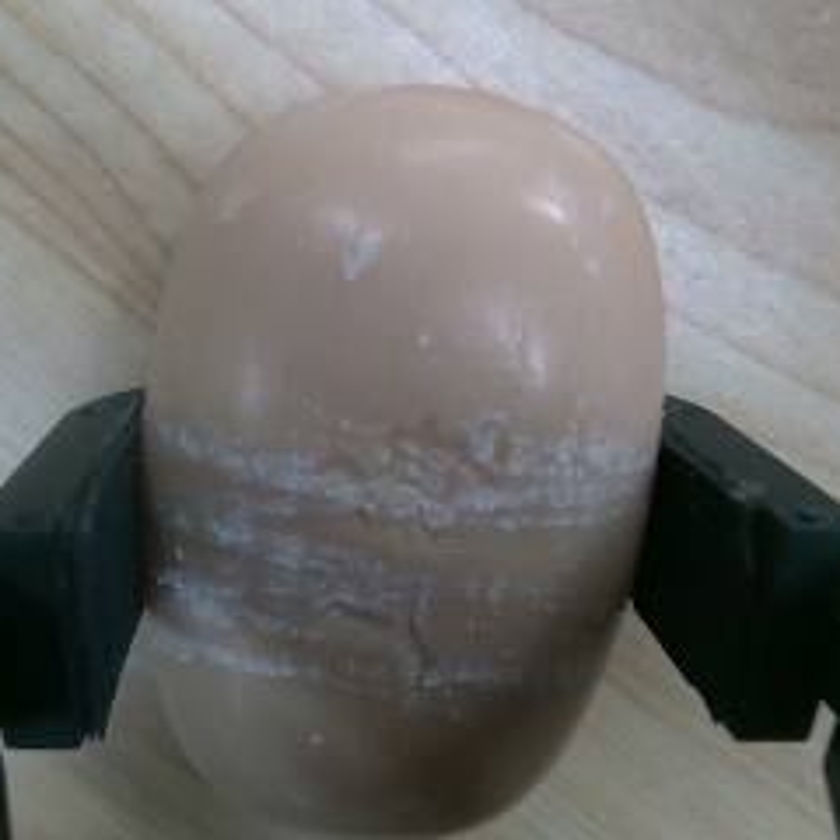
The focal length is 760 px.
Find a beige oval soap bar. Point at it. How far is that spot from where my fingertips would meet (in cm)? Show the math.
Where the fingertips would meet: pixel (398, 463), depth ≈ 11.2 cm
Beige oval soap bar: pixel (407, 372), depth ≈ 7.1 cm
Ahead = object depth - fingertip depth = 7.1 - 11.2 = -4.1 cm
Right of the fingertips ≈ -0.2 cm
Down from the fingertips ≈ -1.1 cm
Total distance = √(ahead² + right² + down²) = √((-4.1)² + (-0.2)² + (-1.1)²) = 4.2 cm
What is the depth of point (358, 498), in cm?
7.4
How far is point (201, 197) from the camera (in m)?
0.09
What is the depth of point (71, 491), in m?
0.07
